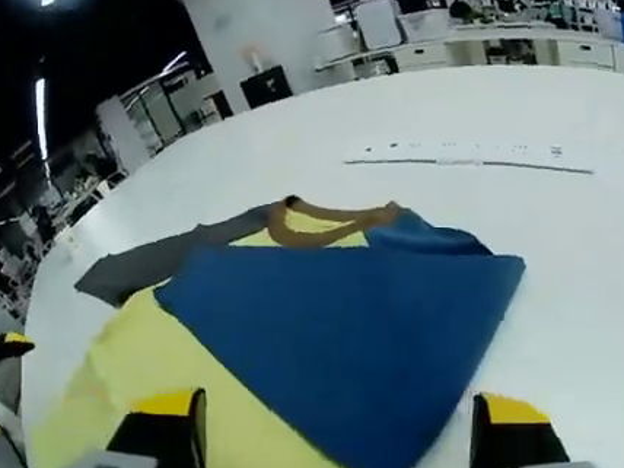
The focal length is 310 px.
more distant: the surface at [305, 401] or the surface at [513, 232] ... the surface at [513, 232]
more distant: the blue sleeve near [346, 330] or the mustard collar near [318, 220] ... the mustard collar
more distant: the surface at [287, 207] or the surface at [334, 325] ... the surface at [287, 207]
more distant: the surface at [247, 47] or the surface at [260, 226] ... the surface at [247, 47]
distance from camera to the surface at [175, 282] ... 0.282 meters
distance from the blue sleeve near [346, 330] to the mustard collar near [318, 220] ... 0.136 meters
